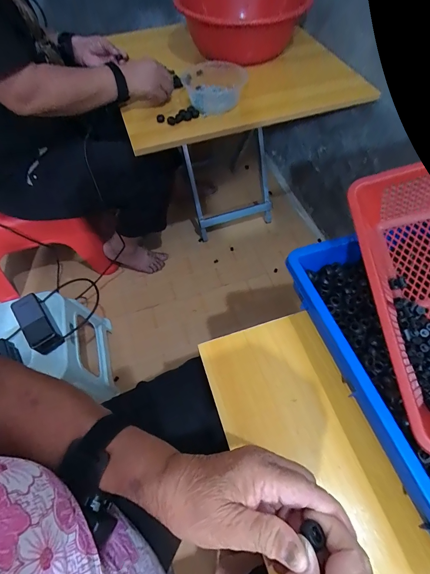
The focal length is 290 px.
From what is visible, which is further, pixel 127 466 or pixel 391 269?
pixel 391 269

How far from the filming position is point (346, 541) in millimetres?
202

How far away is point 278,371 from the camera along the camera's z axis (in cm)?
36.6

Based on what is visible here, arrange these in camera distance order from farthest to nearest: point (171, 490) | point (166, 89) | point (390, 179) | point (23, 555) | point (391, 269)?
point (166, 89)
point (391, 269)
point (390, 179)
point (171, 490)
point (23, 555)

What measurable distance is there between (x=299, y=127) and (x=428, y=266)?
0.901 m

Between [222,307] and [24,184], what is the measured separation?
64.0 centimetres

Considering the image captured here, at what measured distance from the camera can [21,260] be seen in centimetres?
104.7

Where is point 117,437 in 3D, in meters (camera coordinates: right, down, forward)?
(-0.083, 0.128, 0.252)

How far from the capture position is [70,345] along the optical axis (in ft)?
2.244

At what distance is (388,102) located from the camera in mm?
710

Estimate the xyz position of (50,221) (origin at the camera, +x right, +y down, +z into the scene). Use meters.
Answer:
(-0.437, -0.175, 0.783)

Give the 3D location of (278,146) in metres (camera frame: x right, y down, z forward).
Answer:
(0.274, -0.606, 1.268)

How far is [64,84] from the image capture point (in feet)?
1.871

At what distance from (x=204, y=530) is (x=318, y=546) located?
0.083 m

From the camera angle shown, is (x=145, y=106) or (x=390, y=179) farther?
(x=145, y=106)

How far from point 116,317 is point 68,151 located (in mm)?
509

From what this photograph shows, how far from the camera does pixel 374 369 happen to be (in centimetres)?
35.0

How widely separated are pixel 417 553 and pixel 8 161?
861 mm

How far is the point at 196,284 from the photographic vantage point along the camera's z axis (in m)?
1.045

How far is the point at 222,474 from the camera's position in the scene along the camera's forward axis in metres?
0.223

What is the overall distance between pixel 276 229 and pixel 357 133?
0.440m

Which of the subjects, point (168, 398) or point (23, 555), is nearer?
point (23, 555)

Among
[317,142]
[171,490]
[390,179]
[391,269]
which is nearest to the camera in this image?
[171,490]
